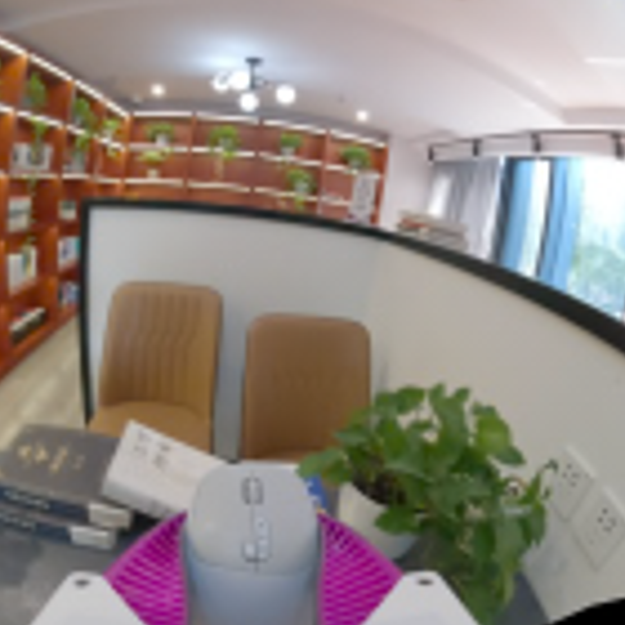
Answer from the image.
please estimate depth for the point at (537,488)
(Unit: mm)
The point at (537,488) sits about 393 mm away.
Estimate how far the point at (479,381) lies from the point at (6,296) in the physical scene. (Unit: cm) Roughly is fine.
The distance is about 264 cm.
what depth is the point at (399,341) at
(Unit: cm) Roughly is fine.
Depth: 125 cm.
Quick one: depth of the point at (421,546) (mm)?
It's roughly 548 mm from the lens.
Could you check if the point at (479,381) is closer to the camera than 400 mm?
Nope
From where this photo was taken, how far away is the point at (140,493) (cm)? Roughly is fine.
Depth: 43 cm.
